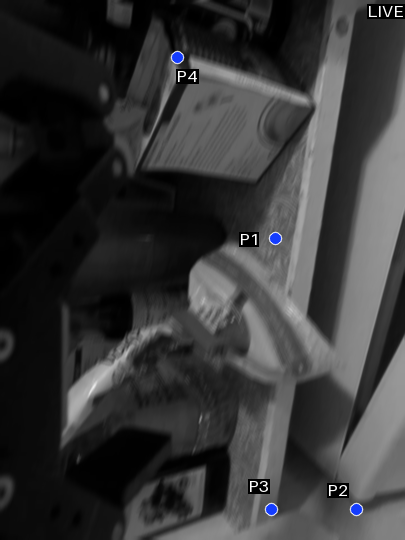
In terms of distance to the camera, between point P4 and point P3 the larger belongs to point P3.
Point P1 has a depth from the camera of 32 centimetres.
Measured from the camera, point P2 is 42 centimetres away.
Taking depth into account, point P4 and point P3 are 35 centimetres apart.
